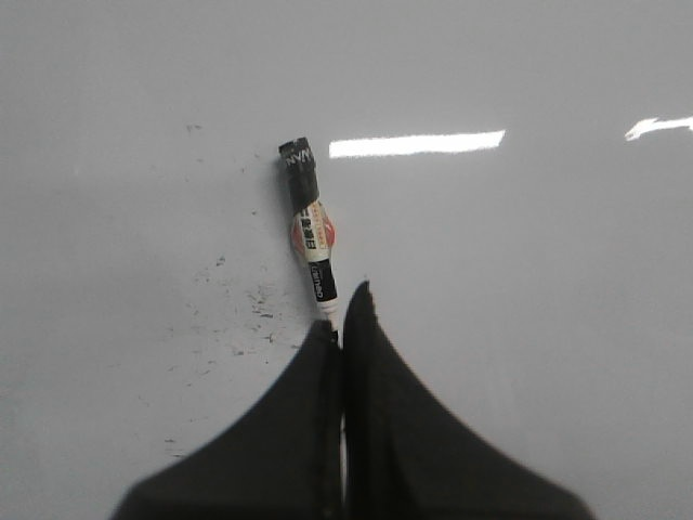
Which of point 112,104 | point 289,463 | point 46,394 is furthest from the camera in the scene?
point 46,394

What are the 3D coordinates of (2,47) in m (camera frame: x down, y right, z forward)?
(-0.118, -0.215, 0.333)

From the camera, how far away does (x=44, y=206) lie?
35.0cm

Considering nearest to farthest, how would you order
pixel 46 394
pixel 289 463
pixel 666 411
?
1. pixel 289 463
2. pixel 46 394
3. pixel 666 411

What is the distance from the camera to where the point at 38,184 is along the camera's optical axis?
348mm

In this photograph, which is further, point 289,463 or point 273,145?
point 273,145

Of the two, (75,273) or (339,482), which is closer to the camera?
(339,482)

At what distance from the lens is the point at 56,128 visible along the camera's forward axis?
0.34 meters

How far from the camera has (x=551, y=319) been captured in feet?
1.30

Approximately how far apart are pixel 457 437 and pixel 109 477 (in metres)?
0.39

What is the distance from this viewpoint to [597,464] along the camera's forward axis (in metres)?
0.41

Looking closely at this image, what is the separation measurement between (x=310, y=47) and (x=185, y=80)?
3.31 inches

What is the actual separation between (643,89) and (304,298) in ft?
0.92

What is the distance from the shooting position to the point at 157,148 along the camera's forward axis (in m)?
0.35

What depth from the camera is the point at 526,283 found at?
391 mm

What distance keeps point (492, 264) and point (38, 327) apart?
31.7cm

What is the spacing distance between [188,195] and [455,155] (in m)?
0.18

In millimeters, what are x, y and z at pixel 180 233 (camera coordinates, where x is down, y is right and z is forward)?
(-2, -114, 361)

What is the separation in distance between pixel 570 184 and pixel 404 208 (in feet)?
0.40

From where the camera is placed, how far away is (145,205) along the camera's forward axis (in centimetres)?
35.6

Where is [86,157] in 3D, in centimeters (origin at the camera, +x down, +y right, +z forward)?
(-5.1, -17.0, 34.8)

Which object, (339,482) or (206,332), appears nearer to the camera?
(339,482)

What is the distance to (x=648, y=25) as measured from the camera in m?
0.37
